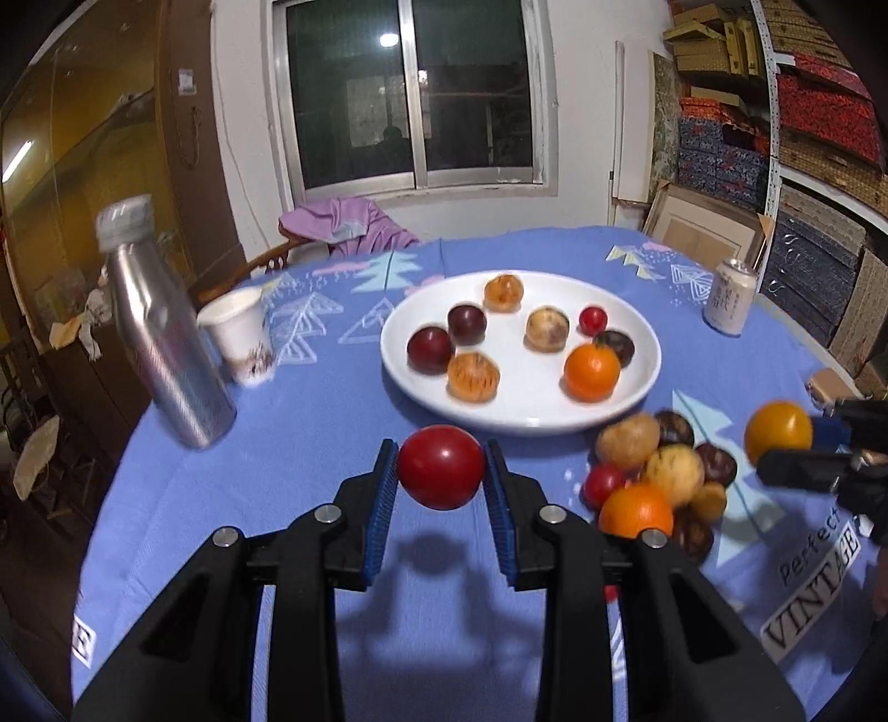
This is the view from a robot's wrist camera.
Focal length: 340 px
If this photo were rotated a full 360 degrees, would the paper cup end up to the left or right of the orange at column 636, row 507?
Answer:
left
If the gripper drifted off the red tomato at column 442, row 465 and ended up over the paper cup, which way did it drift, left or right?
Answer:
left
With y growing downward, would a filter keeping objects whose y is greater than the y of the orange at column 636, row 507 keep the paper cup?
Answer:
no
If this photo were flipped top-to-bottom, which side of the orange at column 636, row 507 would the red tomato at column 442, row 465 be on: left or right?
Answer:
left
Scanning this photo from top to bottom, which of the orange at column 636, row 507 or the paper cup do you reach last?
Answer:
the orange
